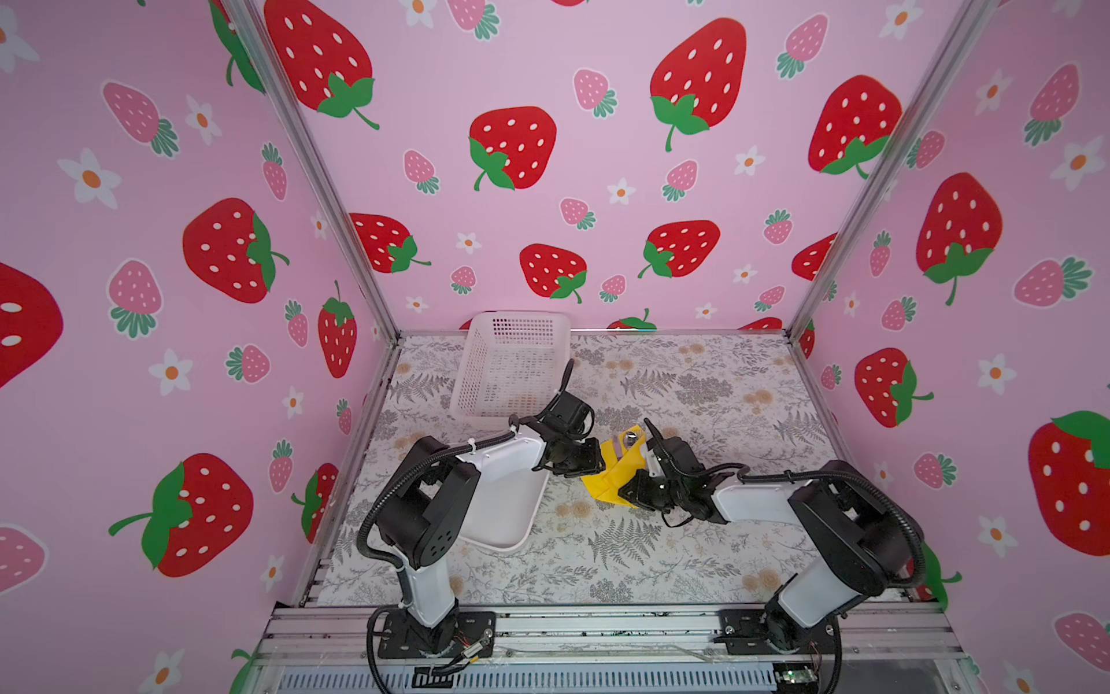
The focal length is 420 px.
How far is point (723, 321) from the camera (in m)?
1.267
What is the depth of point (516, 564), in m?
0.837
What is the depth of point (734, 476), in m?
0.684
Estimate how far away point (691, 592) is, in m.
0.803
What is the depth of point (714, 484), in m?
0.694
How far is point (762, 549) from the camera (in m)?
0.854
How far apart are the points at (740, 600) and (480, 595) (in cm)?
49.1
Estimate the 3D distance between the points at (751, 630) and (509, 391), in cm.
72.2
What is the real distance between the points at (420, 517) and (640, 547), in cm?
52.2
